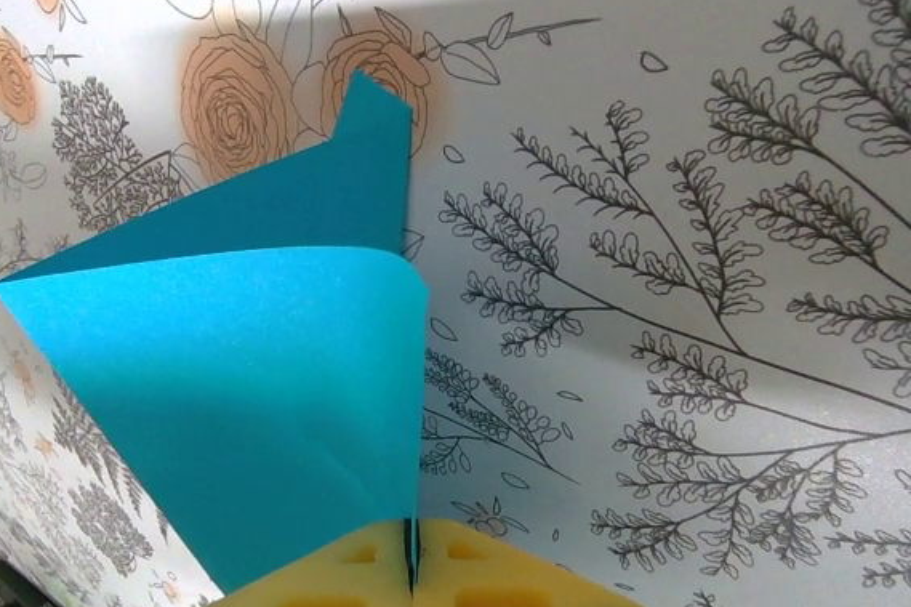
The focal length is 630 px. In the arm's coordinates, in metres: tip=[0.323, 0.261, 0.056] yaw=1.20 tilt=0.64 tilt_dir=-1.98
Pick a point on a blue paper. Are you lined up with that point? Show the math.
Blue paper: at (240, 353)
Going straight down, the gripper lands at: (540, 416)
Offset right in the image: about -0.034 m
Offset up in the image: about 0.023 m
Image right, in the arm's axes = (cos(yaw), sin(yaw)) = (cos(1.20), sin(1.20)) = (0.362, 0.932)
Image up, in the arm's axes = (-sin(yaw), cos(yaw)) = (-0.932, 0.362)
Move = offset right * image right + offset up * image up = -0.034 * (0.362, 0.932) + 0.023 * (-0.932, 0.362) = (-0.034, -0.023) m
Goal = tip + move = (0.323, 0.261) + (-0.034, -0.023) = (0.289, 0.238) m
Length of the move = sqrt((-0.034)^2 + (-0.023)^2) = 0.041 m
Lined up (within 0.02 m)? 0.041 >= 0.02, so no
